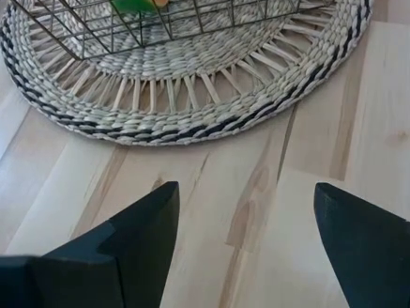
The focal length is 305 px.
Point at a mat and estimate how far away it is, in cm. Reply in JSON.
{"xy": [200, 102], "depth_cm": 25.6}
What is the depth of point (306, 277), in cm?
19.4
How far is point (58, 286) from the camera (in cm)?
4.0
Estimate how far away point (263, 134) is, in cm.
24.0
